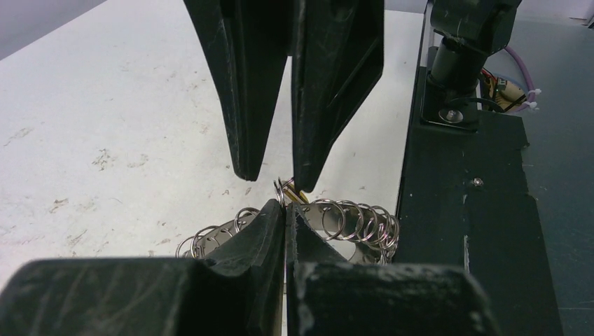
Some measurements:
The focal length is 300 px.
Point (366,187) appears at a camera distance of 33.3 cm.
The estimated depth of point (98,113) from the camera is 43.0 cm.
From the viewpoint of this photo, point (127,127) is 40.8 cm away.
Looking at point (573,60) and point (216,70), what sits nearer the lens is point (216,70).
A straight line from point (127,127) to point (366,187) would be 32.4 cm long.
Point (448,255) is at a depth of 27.9 cm.
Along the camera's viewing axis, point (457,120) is 38.8 cm out.
